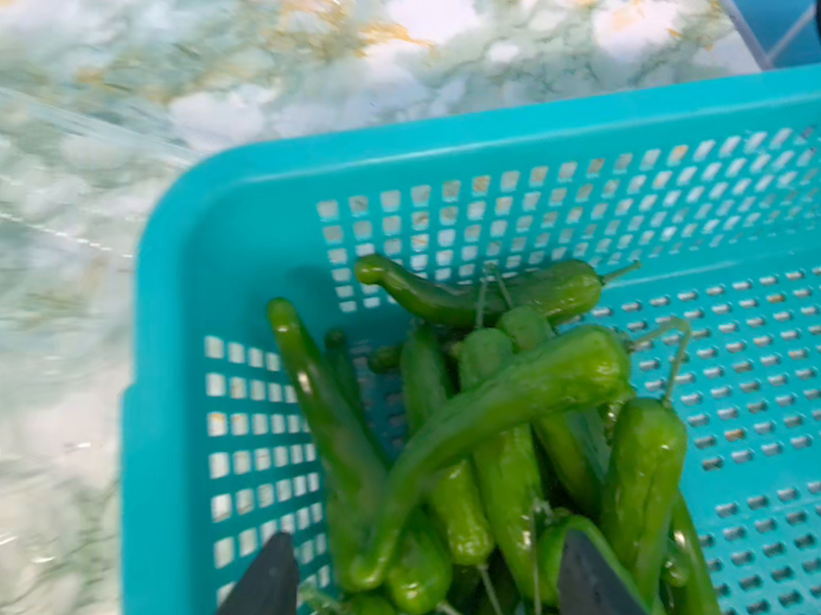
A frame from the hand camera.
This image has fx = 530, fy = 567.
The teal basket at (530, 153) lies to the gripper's right.
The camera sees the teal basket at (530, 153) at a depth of 17.2 cm.
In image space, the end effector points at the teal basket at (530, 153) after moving up.
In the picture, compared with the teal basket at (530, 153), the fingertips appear lower.
